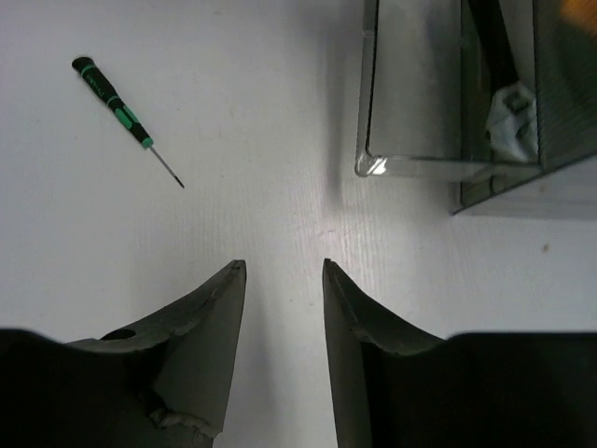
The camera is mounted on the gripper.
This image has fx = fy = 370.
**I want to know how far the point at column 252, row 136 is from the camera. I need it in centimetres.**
About 33.1 centimetres.

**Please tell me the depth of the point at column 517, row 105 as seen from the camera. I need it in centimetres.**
About 26.3 centimetres.

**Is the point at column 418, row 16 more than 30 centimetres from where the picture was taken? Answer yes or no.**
Yes.

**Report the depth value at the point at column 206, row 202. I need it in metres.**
About 0.320 metres.

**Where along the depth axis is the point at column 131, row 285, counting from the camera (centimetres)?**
About 30.6 centimetres.

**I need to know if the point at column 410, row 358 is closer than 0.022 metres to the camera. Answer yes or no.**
No.

